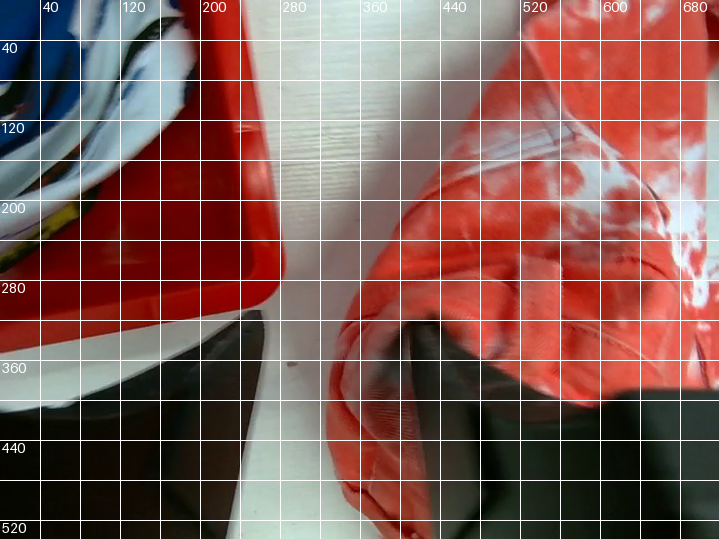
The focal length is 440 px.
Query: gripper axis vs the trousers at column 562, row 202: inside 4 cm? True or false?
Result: false
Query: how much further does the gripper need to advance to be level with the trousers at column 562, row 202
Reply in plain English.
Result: Depth-wise, along the approach, the trousers at column 562, row 202 lies in front of the fingers by 6.2 cm.
